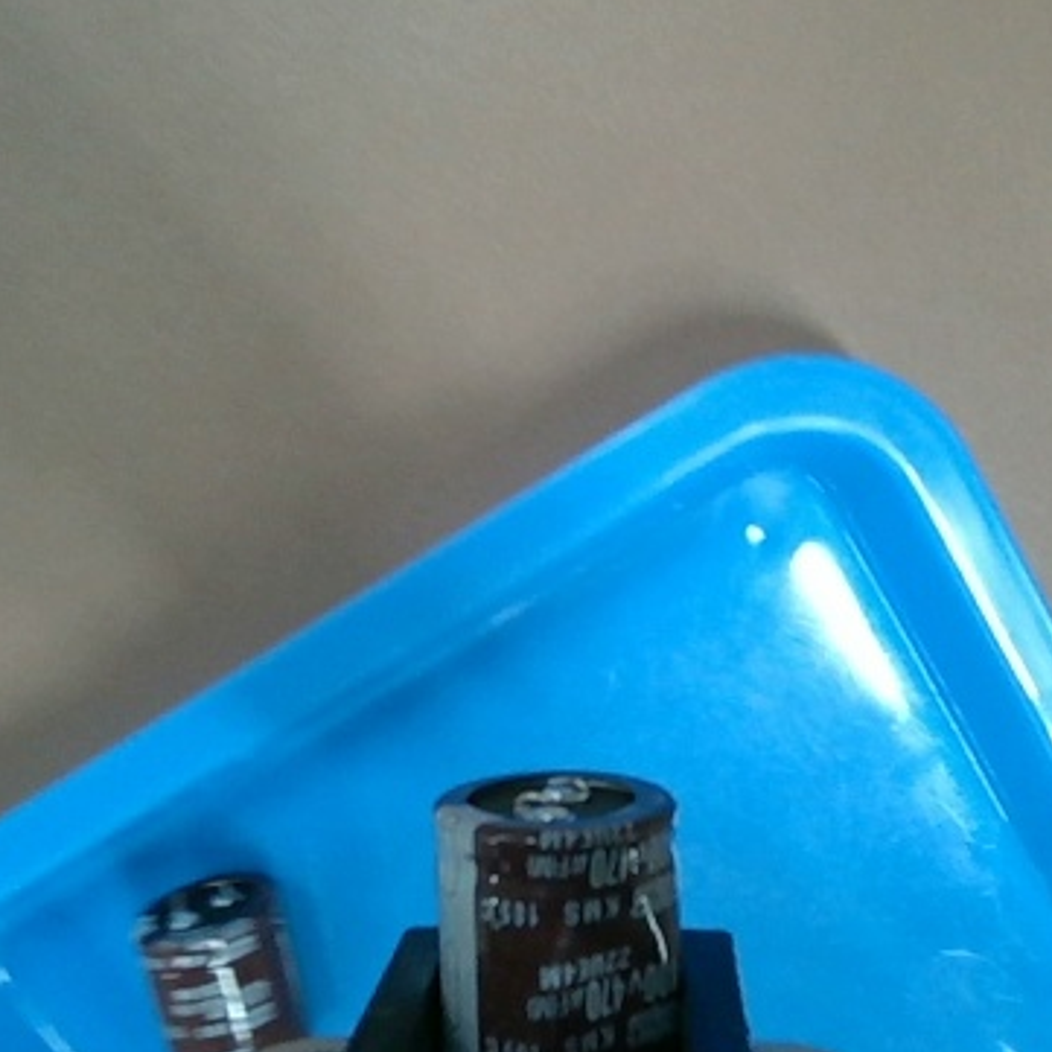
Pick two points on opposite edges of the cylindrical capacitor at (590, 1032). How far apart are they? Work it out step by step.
True span ≈ 2.8 cm
Edges: (445, 1036), (676, 1031)
Span in the image = sqrt((676 - 445)^2 + (1036 - 1031)^2) = 231 px
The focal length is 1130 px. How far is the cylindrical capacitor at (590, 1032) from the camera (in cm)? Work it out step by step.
Depth = focal length * true span / span in the image = 1130 * 2.8 / 231 = 13.7 cm
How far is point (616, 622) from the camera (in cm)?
24.1
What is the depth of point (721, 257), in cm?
22.6
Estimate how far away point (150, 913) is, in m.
0.238
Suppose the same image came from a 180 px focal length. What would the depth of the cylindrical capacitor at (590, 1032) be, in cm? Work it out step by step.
Depth = focal length * true span / span in the image = 180 * 2.8 / 231 = 2.2 cm
